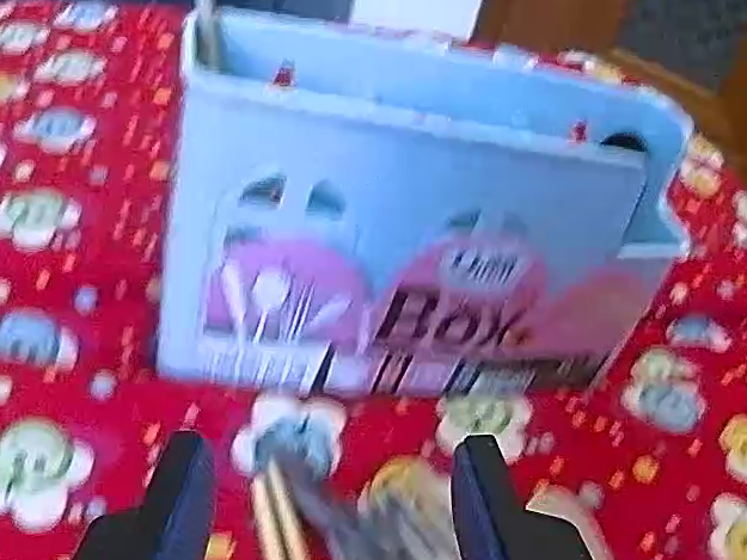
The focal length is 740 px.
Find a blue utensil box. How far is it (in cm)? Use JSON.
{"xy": [386, 213], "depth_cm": 21.8}
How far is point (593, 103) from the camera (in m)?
0.277
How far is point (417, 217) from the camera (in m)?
0.220
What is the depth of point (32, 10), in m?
0.457
